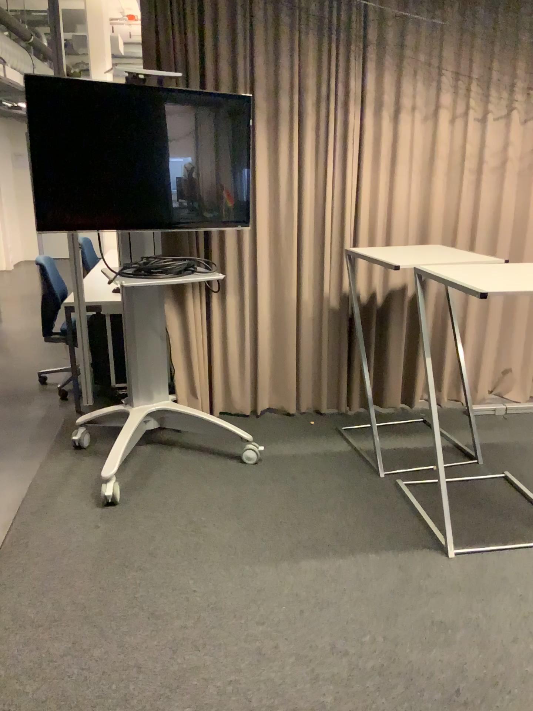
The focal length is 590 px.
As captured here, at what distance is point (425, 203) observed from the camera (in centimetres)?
351

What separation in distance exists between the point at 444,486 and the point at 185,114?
6.87ft

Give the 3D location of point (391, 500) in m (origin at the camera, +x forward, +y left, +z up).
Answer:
(2.82, -0.60, -0.73)

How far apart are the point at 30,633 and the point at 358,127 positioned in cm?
288

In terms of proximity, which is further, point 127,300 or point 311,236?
point 311,236

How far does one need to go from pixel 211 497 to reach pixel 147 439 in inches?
29.1

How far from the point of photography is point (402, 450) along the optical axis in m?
3.30

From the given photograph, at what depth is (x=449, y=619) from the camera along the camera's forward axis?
6.78ft

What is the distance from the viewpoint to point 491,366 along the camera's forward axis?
385cm

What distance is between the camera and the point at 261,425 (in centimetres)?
364

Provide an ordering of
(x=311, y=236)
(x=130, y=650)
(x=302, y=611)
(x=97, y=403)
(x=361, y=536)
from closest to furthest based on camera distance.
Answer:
1. (x=130, y=650)
2. (x=302, y=611)
3. (x=361, y=536)
4. (x=311, y=236)
5. (x=97, y=403)

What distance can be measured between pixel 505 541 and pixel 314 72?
256 centimetres

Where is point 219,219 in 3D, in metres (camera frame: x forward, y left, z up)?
(3.07, 0.24, 0.67)

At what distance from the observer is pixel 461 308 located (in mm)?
3719

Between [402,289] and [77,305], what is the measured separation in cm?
199

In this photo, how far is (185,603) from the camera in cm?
214

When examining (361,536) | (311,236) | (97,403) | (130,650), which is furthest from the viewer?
(97,403)

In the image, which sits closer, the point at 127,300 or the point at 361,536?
the point at 361,536

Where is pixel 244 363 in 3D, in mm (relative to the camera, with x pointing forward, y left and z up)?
(3688, 132, -101)

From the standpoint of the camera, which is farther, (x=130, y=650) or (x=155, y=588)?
(x=155, y=588)

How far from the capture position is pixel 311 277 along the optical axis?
361 cm

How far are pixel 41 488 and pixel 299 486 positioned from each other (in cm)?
127

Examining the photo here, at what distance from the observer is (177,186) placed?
2920 mm
